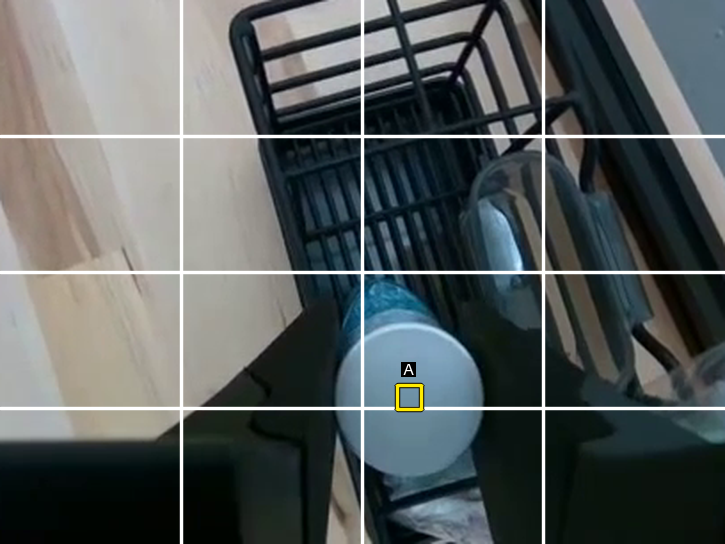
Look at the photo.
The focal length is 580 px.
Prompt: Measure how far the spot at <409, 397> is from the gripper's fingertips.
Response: 3.0 centimeters

